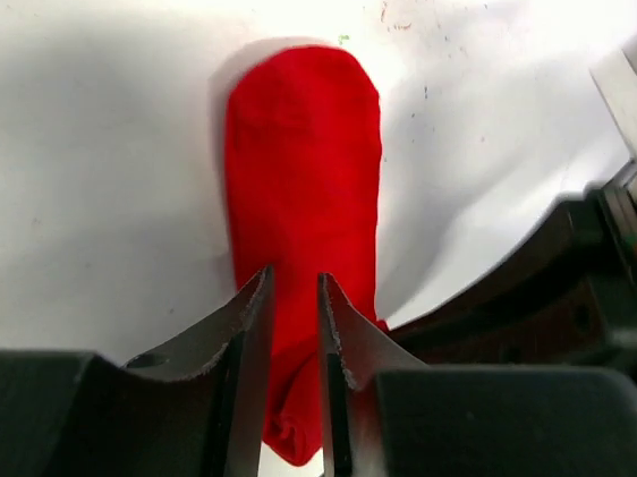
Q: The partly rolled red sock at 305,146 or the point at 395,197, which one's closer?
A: The partly rolled red sock at 305,146
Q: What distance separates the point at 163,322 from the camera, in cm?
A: 15.9 cm
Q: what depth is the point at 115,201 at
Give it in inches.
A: 5.4 in
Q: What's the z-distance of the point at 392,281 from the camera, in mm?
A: 256 mm
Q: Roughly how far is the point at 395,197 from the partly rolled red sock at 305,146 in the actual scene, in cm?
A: 7.9 cm
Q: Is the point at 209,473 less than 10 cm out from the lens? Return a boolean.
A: True
